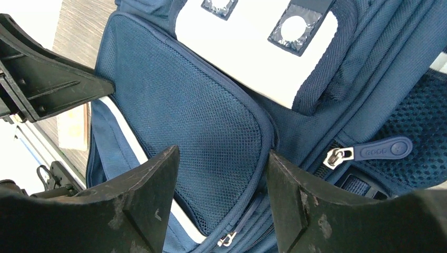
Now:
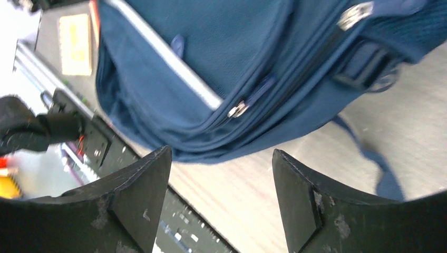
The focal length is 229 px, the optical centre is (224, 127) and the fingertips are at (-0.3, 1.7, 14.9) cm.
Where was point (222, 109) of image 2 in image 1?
[209, 242]
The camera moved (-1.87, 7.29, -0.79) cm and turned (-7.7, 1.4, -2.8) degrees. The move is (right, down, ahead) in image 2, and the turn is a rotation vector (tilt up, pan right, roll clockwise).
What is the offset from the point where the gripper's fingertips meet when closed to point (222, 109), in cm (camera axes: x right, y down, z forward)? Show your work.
Same point in image 1: (209, 242)
Lens distortion: small
Corrected for the turn = (209, 242) rotated by (7.7, -1.4, 2.8) degrees = (200, 205)
Disparity in y = 205 − 109 = 96 px
Pixels from centre = 205 − 127 = 78 px
Depth = (focal length × move down − pixels from centre × move ahead) ÷ disparity = (229 × 7.29 − 78 × (-0.79)) ÷ 96 = (1669.41 − (-61.62)) ÷ 96 = 1731.03 ÷ 96 = 18.0 cm
Right of the camera = (x − centre x) × depth ÷ focal length = (222 − 224) × 18.0 ÷ 229 = -0.2 cm
Down from the camera = (y − centre y) × depth ÷ focal length = (109 − 127) × 18.0 ÷ 229 = -1.4 cm
From the fingertips = (right, down, depth) − fingertips = (-0.2, -1.4, 18.0) − (-0.3, 1.7, 14.9) = (0.1, -3.1, 3.1) cm
Between the fingers? no
